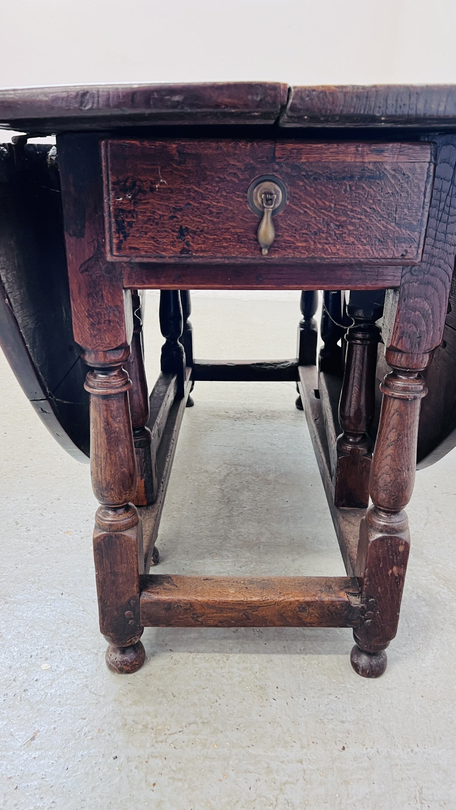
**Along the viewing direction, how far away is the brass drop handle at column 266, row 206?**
About 30.4 in.

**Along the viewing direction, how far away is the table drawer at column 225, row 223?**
About 31.2 in.

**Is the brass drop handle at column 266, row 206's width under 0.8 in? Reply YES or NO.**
NO

